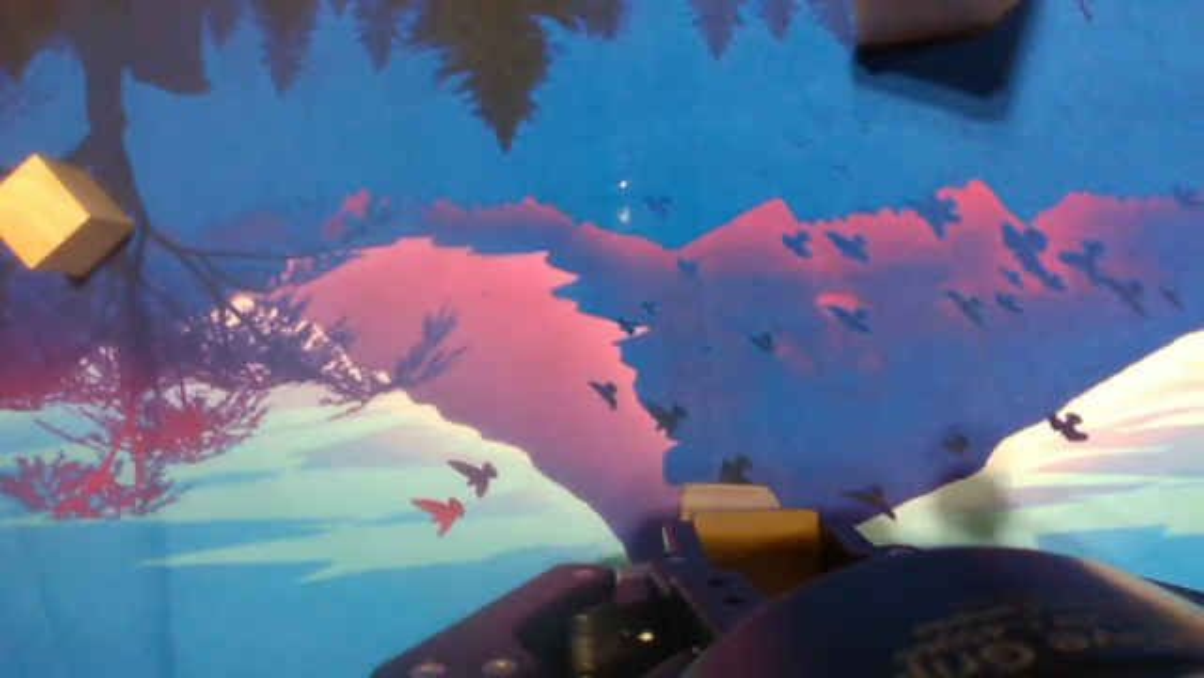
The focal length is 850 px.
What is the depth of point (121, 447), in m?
0.34
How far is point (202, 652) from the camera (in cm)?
33.8
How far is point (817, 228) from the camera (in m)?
0.33
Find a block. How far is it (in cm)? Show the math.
Location: (64, 225)
Endpoints: (17, 256), (93, 180)
Size in pixels = √((93 − 17)² + (256 − 180)²) = 107 px
Physical size ≈ 4.0 cm
Distance = focal length × physical size / size in pixels = 850 × 4.0 / 107 = 31.8 cm
